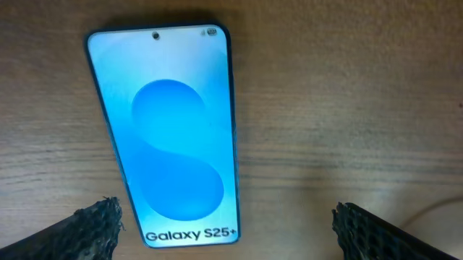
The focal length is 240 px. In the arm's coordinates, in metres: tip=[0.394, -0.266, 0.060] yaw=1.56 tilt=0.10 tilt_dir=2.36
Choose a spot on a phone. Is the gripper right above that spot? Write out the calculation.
Phone: at (161, 66)
Spot straight below the gripper: (224, 151)
Offset right in the picture ≈ -0.033 m
Offset up in the picture ≈ 0.053 m
Picture right, in the arm's axes = (cos(yaw), sin(yaw)) = (cos(1.56), sin(1.56)) = (0.011, 1.000)
Picture up, in the arm's axes = (-sin(yaw), cos(yaw)) = (-1.000, 0.011)
Move = offset right × picture right + offset up × picture up = -0.033 × (0.011, 1.000) + 0.053 × (-1.000, 0.011) = (-0.053, -0.032) m
Target = tip + move = (0.394, -0.266) + (-0.053, -0.032) = (0.341, -0.298) m
Distance to move = √((-0.053)² + (-0.032)²) = 0.062 m
Lined up (within 0.02 m)? 0.062 ≥ 0.02, so no
